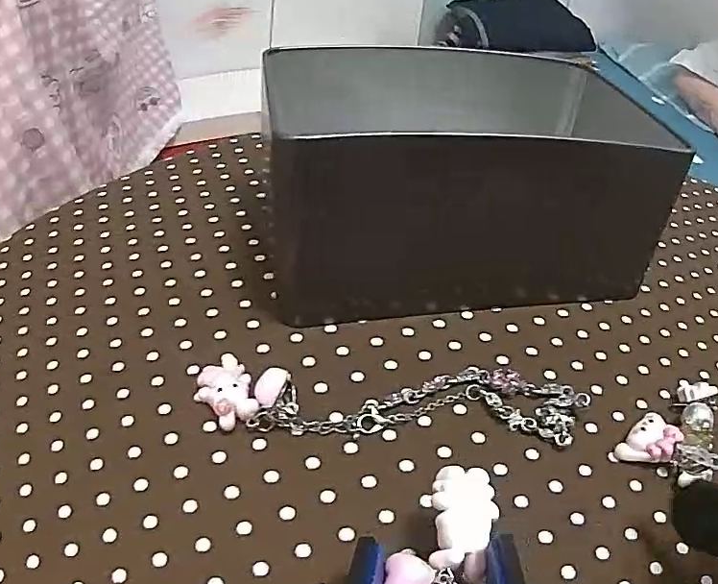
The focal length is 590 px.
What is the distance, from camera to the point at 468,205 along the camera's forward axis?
18.2 cm

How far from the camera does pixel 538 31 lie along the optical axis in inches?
49.47

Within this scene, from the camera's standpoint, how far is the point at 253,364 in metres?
0.186

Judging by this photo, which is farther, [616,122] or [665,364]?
[616,122]

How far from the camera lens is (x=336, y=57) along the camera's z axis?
0.233 m

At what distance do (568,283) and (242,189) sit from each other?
0.499 feet

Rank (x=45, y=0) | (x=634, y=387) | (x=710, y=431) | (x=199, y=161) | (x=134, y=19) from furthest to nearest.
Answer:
(x=134, y=19), (x=45, y=0), (x=199, y=161), (x=634, y=387), (x=710, y=431)

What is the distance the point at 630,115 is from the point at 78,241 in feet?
0.778

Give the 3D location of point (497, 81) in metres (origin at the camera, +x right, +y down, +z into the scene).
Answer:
(0.059, -0.097, 0.252)

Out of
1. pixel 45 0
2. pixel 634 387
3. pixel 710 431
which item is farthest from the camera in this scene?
pixel 45 0

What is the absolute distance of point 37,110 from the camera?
1.854 ft

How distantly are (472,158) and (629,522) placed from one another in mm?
114

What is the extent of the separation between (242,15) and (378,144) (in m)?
1.337

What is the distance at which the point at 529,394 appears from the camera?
180 mm

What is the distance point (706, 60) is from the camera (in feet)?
4.141

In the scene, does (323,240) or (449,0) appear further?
(449,0)

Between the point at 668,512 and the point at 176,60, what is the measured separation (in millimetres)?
1432

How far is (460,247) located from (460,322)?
0.097 feet

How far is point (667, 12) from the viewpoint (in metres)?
1.545

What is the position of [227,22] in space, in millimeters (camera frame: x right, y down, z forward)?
(-325, -653, 1305)

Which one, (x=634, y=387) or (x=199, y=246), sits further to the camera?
(x=199, y=246)

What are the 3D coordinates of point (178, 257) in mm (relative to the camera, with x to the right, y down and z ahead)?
(-72, -15, 231)

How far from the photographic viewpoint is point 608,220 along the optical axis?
0.642 ft
